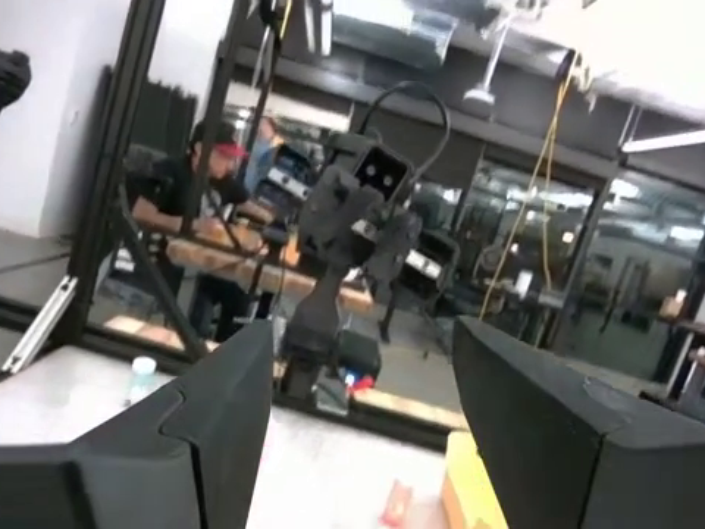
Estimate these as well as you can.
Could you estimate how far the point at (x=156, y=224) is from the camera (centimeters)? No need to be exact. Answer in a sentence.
The point at (x=156, y=224) lies at roughly 195 centimeters from the camera.
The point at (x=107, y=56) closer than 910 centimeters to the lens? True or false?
true
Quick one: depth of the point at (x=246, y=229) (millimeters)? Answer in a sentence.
Seen from the camera, the point at (x=246, y=229) lies at a depth of 2032 millimeters.
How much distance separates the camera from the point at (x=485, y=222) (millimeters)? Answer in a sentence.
Looking through the camera, the point at (x=485, y=222) is about 4585 millimeters away.
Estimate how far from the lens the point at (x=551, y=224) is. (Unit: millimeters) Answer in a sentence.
Relative to the camera, the point at (x=551, y=224) sits at a depth of 4561 millimeters.
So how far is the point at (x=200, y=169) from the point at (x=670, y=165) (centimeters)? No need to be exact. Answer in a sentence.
The point at (x=200, y=169) and the point at (x=670, y=165) sit about 437 centimeters from each other.
